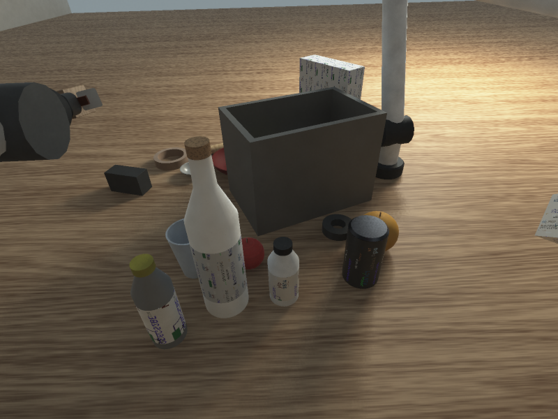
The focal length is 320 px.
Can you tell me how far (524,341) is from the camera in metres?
0.497

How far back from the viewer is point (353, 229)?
1.730ft

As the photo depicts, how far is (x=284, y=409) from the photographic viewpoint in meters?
0.429

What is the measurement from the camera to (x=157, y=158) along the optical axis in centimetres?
94.5

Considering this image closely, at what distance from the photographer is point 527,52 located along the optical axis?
198.1 centimetres

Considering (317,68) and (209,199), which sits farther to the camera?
(317,68)

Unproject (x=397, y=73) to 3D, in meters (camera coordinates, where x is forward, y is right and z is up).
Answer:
(0.762, 0.278, 0.319)

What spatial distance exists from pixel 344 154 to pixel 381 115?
0.350 feet

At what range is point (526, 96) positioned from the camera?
135.5 cm

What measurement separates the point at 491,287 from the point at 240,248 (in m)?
0.452

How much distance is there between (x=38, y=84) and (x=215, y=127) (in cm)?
82.4

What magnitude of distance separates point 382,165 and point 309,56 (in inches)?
14.18

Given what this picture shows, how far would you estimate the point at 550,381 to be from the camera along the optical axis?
44.9 cm

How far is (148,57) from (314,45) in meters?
1.127

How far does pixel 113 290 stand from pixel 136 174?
32.3 cm

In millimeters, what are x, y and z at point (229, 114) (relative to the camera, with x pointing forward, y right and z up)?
(680, -104, 199)

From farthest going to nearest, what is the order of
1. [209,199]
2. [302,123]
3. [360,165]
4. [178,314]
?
1. [302,123]
2. [360,165]
3. [178,314]
4. [209,199]

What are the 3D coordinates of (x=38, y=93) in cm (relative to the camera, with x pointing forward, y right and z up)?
(37.1, -27.5, 13.3)

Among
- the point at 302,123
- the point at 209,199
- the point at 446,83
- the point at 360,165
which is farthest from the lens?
the point at 446,83

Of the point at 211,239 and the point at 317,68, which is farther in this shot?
the point at 317,68

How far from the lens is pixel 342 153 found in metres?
0.674

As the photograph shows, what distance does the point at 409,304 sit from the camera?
554 millimetres
